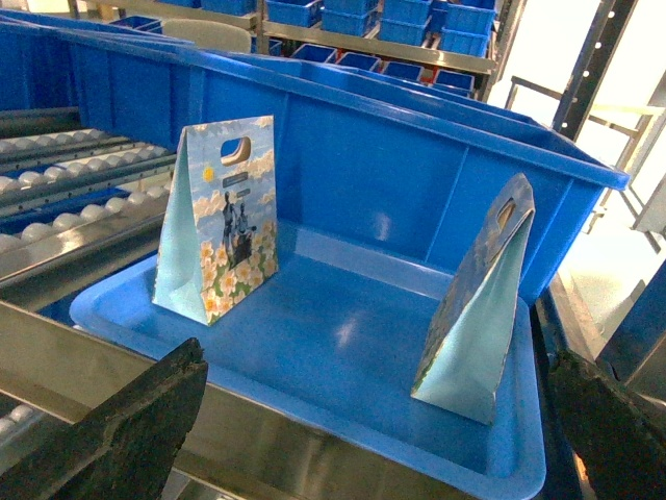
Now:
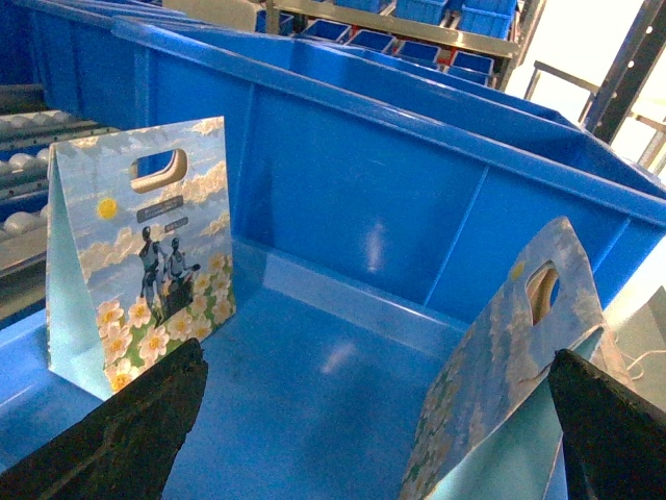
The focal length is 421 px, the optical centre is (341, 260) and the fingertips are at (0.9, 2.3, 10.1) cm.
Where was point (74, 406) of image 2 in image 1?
[171, 328]
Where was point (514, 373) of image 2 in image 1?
[492, 260]
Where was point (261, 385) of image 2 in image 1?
[306, 314]
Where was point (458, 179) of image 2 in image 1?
[445, 159]
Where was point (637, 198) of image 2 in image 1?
[578, 164]
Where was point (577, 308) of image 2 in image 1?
[522, 209]
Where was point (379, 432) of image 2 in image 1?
[399, 341]
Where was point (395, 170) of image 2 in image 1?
[397, 154]
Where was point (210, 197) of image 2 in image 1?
[264, 175]
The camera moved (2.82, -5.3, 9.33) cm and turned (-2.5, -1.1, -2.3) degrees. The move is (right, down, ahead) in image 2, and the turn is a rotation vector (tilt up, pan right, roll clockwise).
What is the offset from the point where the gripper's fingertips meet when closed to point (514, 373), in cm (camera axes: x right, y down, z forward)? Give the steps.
Match in image 1: (492, 260)
Lens distortion: small
Corrected for the turn = (492, 260) rotated by (2.5, 1.1, 2.3) degrees = (502, 248)
Parallax in y = 248 - 373 = -125 px
Pixels from centre = 248 - 260 = -12 px
Depth = (focal length * move down - pixels from centre * move ahead) / parallax = (421 * (-5.3) - (-12) * 9.33) / (-125) = (-2231.3 - (-111.96)) / (-125) = -2119.34 / (-125) = 17.0 cm
Right of the camera = (x - centre x) * depth / focal length = (514 - 341) * 17.0 / 421 = 7.0 cm
Down from the camera = (y - centre y) * depth / focal length = (373 - 260) * 17.0 / 421 = 4.6 cm
From the fingertips = (right, down, depth) - fingertips = (7.0, 4.6, 17.0) - (0.9, 2.3, 10.1) = (6.1, 2.3, 6.9) cm
Would closing now pinch that exact spot? no
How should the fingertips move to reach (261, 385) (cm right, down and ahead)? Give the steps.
Match in image 1: (306, 314)
Lens distortion: small
Corrected for the turn = (306, 314) rotated by (2.5, 1.1, 2.3) degrees = (313, 294)
Parallax in y = 294 - 385 = -91 px
Pixels from centre = 294 - 260 = 34 px
Depth = (focal length * move down - pixels from centre * move ahead) / parallax = (421 * (-5.3) - 34 * 9.33) / (-91) = (-2231.3 - 317.22) / (-91) = -2548.52 / (-91) = 28.0 cm
Right of the camera = (x - centre x) * depth / focal length = (261 - 341) * 28.0 / 421 = -5.3 cm
Down from the camera = (y - centre y) * depth / focal length = (385 - 260) * 28.0 / 421 = 8.3 cm
From the fingertips = (right, down, depth) - fingertips = (-5.3, 8.3, 28.0) - (0.9, 2.3, 10.1) = (-6.2, 6.0, 17.9) cm
Would closing now pinch that exact spot? no
